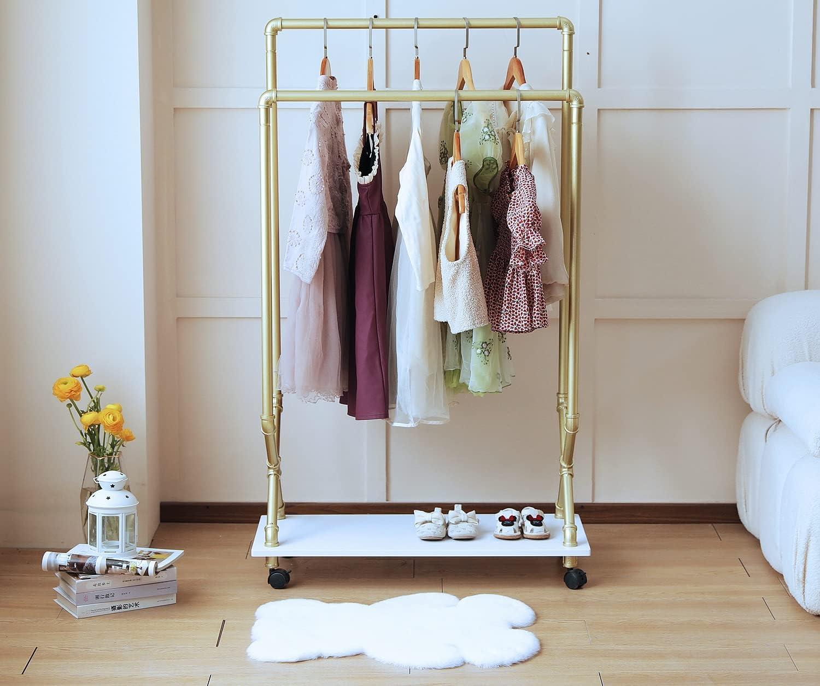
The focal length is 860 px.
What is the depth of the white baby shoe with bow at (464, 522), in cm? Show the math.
Opposite edges: (459, 504), (459, 540)
Real size ≈ 9.7 cm
Apparent size = 540 − 504 = 36 px
Depth = focal length × real size / apparent size = 860 × 9.7 / 36 = 231.7 cm
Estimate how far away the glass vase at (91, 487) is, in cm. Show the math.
Opposite edges: (105, 456), (86, 540)
Real size ≈ 23.9 cm
Apparent size = √((105 − 86)² + (540 − 456)²) = 86 px
Depth = focal length × real size / apparent size = 860 × 23.9 / 86 = 239.0 cm
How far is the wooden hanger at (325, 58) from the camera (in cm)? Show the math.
Opposite edges: (325, 18), (325, 76)
Real size ≈ 15.5 cm
Apparent size = 76 − 18 = 58 px
Depth = focal length × real size / apparent size = 860 × 15.5 / 58 = 229.8 cm
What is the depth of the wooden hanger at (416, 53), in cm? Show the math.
Opposite edges: (417, 17), (416, 81)
Real size ≈ 16.9 cm
Apparent size = √((417 − 416)² + (81 − 17)²) = 64 px
Depth = focal length × real size / apparent size = 860 × 16.9 / 64 = 227.1 cm
